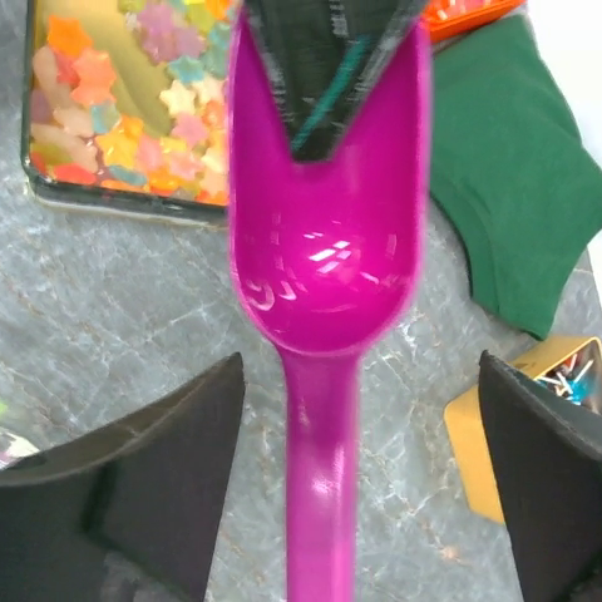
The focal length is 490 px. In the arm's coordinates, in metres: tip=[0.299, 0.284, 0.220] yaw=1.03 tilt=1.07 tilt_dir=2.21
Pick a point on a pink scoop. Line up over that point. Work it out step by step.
Pink scoop: at (326, 235)
Where the gripper would land: (358, 370)
Error right in the picture ~ -0.003 m
Error up in the picture ~ 0.045 m
Picture right, in the arm's axes = (cos(yaw), sin(yaw)) = (cos(1.03), sin(1.03)) = (0.515, 0.857)
Picture up, in the arm's axes = (-sin(yaw), cos(yaw)) = (-0.857, 0.515)
Move = error right * picture right + error up * picture up = -0.003 * (0.515, 0.857) + 0.045 * (-0.857, 0.515) = (-0.040, 0.021) m
Target = tip + move = (0.299, 0.284) + (-0.040, 0.021) = (0.259, 0.305) m
Distance to move = sqrt((-0.040)**2 + 0.021**2) = 0.045 m
Already lined up (within 0.02 m)? 0.045 >= 0.02, so no
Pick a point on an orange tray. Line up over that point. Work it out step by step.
Orange tray: at (449, 18)
Where the gripper would land: (358, 370)
Error right in the picture ~ 0.188 m
Error up in the picture ~ 0.273 m
Picture right, in the arm's axes = (cos(yaw), sin(yaw)) = (cos(1.03), sin(1.03)) = (0.515, 0.857)
Picture up, in the arm's axes = (-sin(yaw), cos(yaw)) = (-0.857, 0.515)
Move = error right * picture right + error up * picture up = 0.188 * (0.515, 0.857) + 0.273 * (-0.857, 0.515) = (-0.137, 0.302) m
Target = tip + move = (0.299, 0.284) + (-0.137, 0.302) = (0.162, 0.586) m
Distance to move = sqrt((-0.137)**2 + 0.302**2) = 0.332 m
Already lined up (within 0.02 m)? 0.332 >= 0.02, so no
